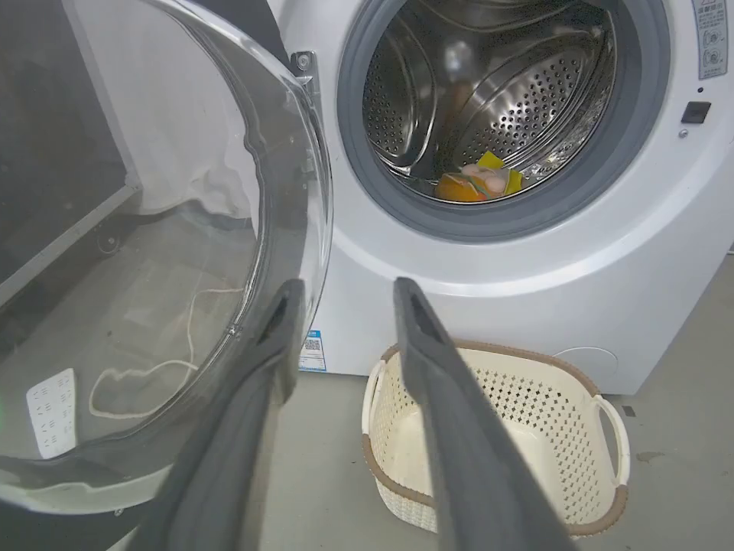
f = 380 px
The surface at 641,79 has a depth from the camera of 14.4 inches.
The actual distance between the surface at 329,70 and the surface at 462,53 is close to 16.6 inches.
The surface at 329,70 has a depth from the camera of 15.7 inches.
Measured from the camera, the surface at 462,53 sits behind the surface at 593,86 by 4.1 inches.
distance from the surface at 593,86 to the surface at 490,300 is roughly 15.5 inches
The distance from the camera to the surface at 621,98 is 15.8 inches.
Taking depth into account, the surface at 443,77 and the surface at 621,98 are 15.8 inches apart.
Seen from the camera, of the surface at 490,300 and the surface at 443,77 the further one is the surface at 443,77.
